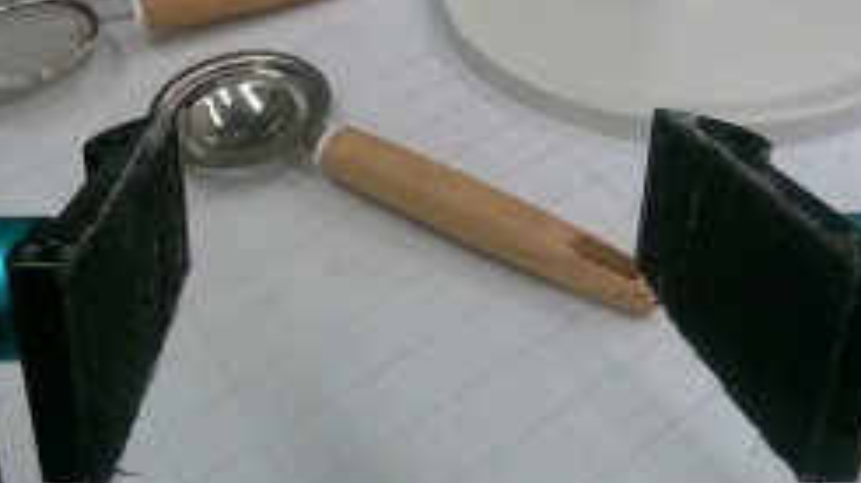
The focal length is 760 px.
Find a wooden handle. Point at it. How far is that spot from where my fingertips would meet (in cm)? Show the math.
Where the fingertips would meet: at (396, 178), depth ≈ 11.2 cm
Wooden handle: at (393, 176), depth ≈ 25.6 cm
Ahead = object depth - fingertip depth = 25.6 - 11.2 = 14.4 cm
Right of the fingertips ≈ 1.0 cm
Down from the fingertips ≈ 0.8 cm
Distance = √(ahead² + right² + down²) = √(14.4² + 1.0² + 0.8²) = 14.5 cm
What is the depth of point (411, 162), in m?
0.258
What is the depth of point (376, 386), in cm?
22.0
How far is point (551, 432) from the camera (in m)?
0.203
